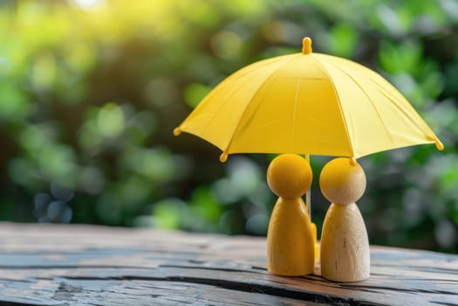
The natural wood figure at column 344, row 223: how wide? Approximately 0.021 metres
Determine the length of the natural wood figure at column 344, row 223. Approximately 0.064 metres
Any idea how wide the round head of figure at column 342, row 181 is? Approximately 0.024 metres
